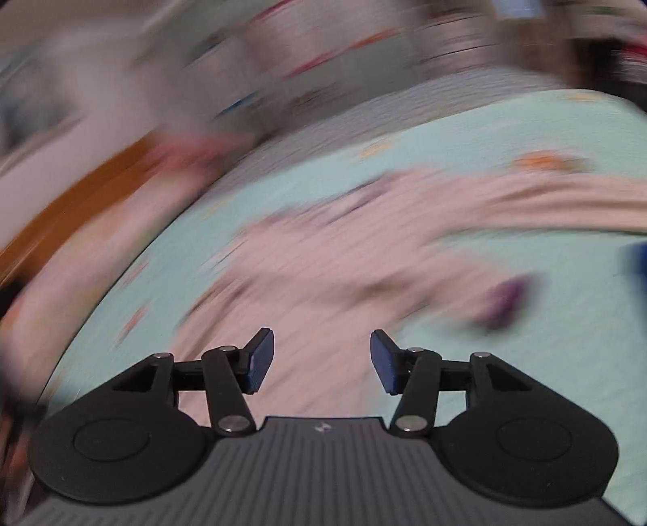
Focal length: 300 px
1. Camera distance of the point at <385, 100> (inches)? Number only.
46.6
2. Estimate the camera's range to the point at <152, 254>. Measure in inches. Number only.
35.1
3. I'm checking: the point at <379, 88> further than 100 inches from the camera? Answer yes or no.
no
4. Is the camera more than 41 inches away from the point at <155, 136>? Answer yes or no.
yes
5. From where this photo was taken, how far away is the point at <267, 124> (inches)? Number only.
93.0
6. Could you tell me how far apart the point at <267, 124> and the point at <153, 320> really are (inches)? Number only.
89.9
